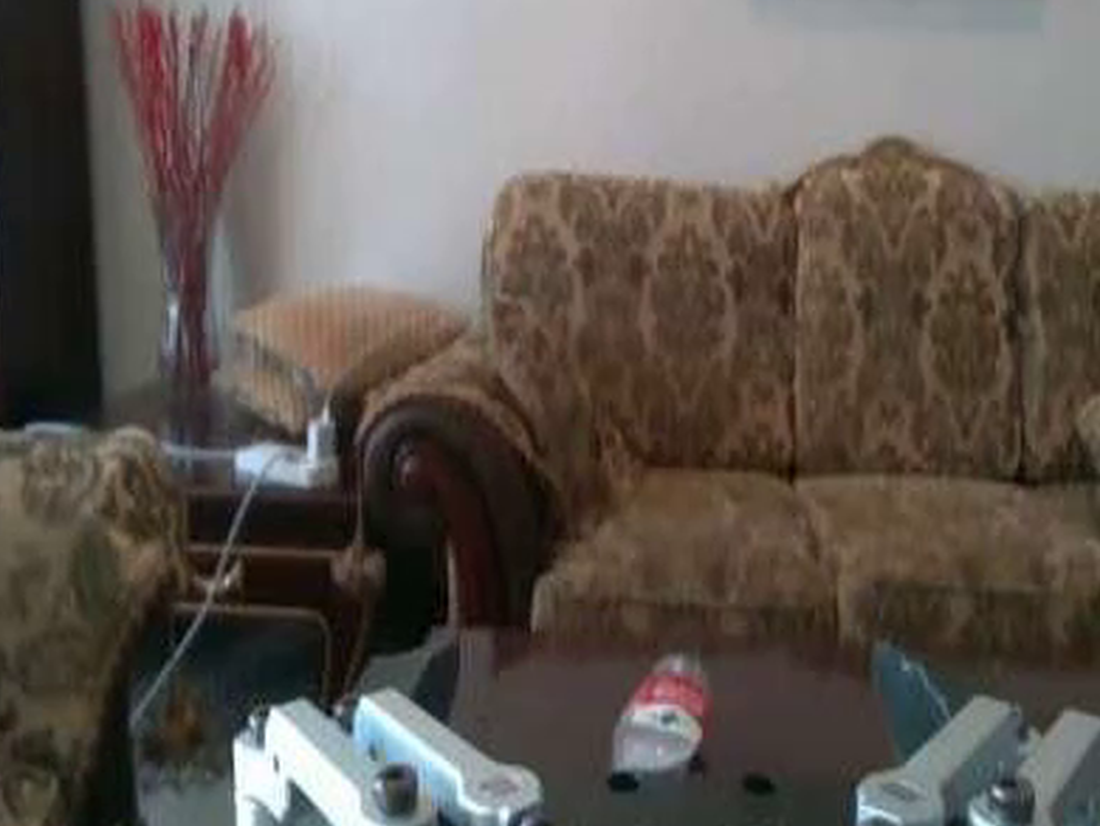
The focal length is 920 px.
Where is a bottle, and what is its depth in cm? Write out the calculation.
Pixel: (669, 717)
Edges: (619, 720), (709, 720)
Size in pixels = 709 - 619 = 90 px
Actual size: about 8.9 cm
Depth = focal length * actual size / size in pixels = 920 * 8.9 / 90 = 91.0 cm
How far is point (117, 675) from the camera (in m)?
1.089
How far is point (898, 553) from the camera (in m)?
1.618
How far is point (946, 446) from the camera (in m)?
2.101
